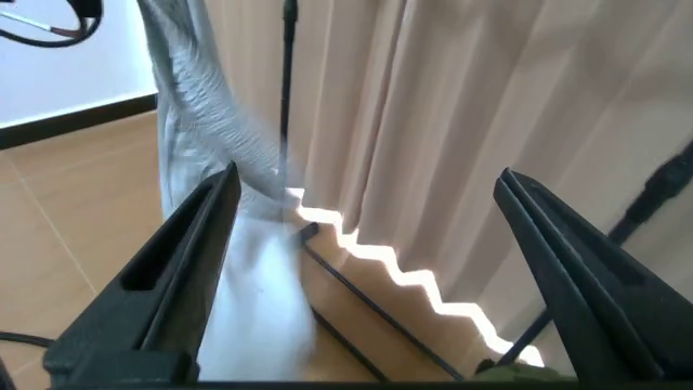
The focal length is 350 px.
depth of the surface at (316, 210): 132.7 cm
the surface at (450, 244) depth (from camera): 107.7 cm
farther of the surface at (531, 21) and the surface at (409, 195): The surface at (409, 195)
